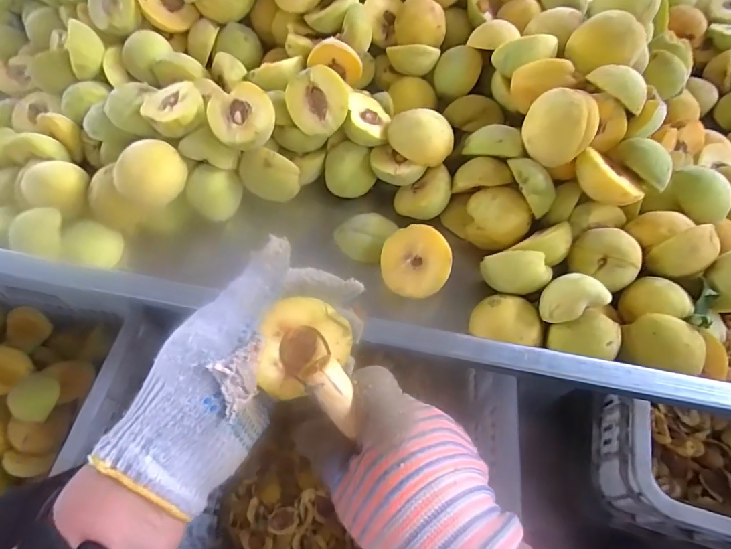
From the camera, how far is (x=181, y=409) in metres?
0.21

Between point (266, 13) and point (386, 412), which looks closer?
point (386, 412)

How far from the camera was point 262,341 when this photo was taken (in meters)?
0.23

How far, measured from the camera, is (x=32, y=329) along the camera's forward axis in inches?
24.49

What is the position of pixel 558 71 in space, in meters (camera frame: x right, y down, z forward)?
(0.178, -0.187, 0.412)

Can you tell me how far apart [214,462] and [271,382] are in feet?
0.17

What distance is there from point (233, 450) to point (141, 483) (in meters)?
0.05

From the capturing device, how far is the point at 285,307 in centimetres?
25.0

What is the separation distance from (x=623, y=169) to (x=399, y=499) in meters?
0.37

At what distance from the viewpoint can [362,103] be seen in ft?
1.50

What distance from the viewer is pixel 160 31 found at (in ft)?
1.71

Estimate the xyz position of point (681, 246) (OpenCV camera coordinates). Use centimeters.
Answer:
(26.3, -2.4, 37.3)

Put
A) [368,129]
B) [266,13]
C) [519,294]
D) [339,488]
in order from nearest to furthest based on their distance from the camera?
1. [339,488]
2. [519,294]
3. [368,129]
4. [266,13]

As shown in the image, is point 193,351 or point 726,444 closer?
point 193,351

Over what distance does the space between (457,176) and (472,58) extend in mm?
141

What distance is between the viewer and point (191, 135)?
43.5 centimetres

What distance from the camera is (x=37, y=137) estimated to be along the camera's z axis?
44.7cm

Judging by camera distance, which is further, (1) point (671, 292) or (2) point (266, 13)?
(2) point (266, 13)

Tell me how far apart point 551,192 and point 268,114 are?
27.4 centimetres

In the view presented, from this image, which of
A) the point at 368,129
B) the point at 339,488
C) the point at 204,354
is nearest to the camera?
the point at 204,354

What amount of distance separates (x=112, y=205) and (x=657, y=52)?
22.55 inches

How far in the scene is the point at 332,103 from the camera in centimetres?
43.3

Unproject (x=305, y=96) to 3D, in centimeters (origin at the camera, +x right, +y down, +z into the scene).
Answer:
(-5.8, -17.2, 43.1)
